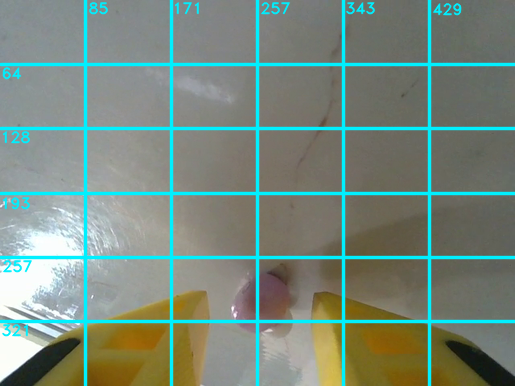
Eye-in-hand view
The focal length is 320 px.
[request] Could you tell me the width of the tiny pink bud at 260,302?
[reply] Around 1.6 centimetres.
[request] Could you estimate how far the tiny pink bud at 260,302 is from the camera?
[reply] Around 9.8 centimetres.
